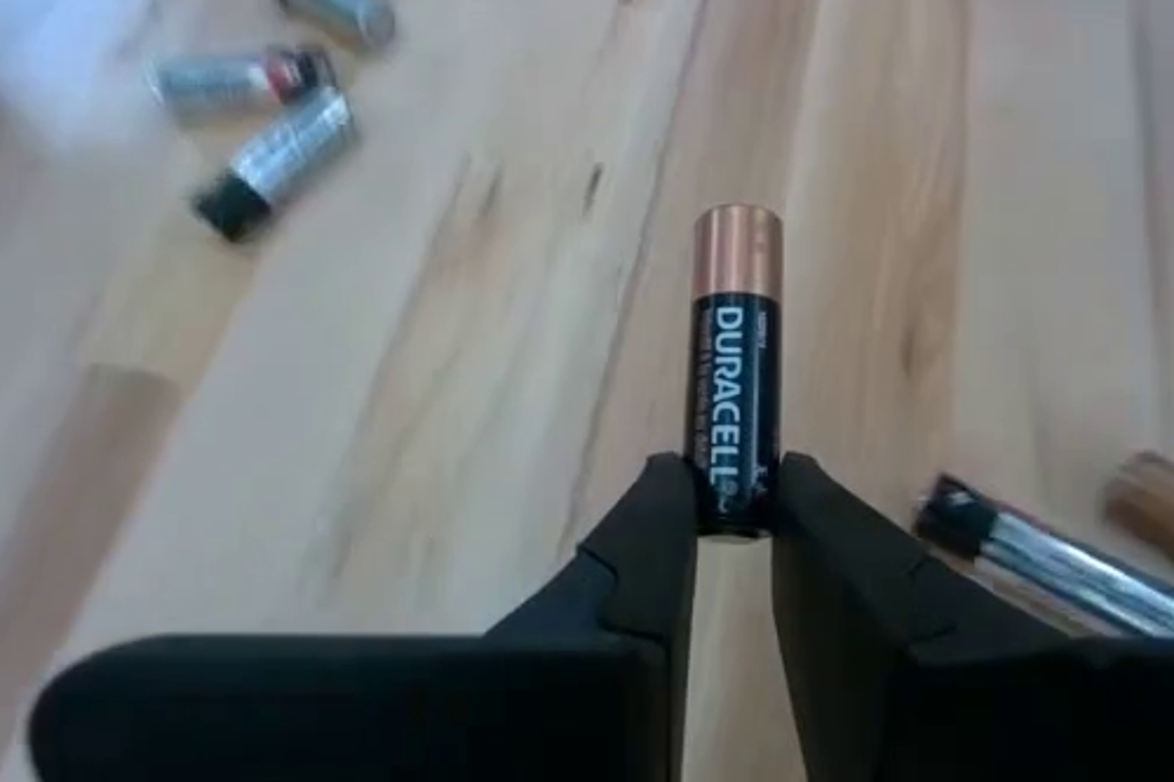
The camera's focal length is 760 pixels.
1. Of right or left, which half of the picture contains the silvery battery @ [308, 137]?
left
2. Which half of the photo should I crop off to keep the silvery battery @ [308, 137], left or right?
right
